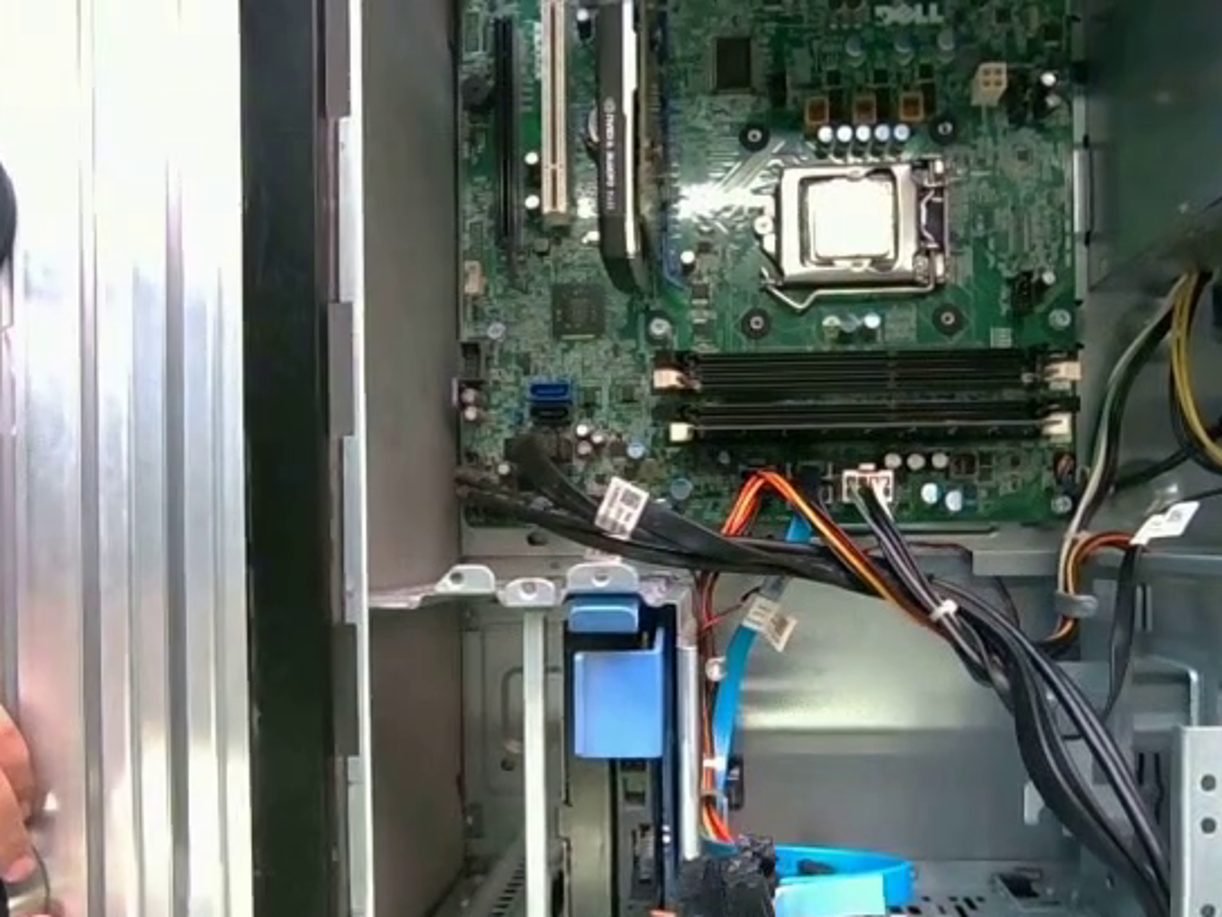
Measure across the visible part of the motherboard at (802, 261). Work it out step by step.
True size ≈ 24.4 cm
Edge pixels: (461, 261), (1072, 261)
Size in the image = 1072 - 461 = 611 px
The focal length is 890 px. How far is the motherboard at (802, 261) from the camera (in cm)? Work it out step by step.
Distance from the camera = focal length · true size / size in the image = 890 · 24.4 / 611 = 35.5 cm
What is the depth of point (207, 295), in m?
0.387
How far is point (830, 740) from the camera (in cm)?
37.4
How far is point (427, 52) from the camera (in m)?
0.333
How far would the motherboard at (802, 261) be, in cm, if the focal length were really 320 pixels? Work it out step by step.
Distance from the camera = focal length · true size / size in the image = 320 · 24.4 / 611 = 12.8 cm
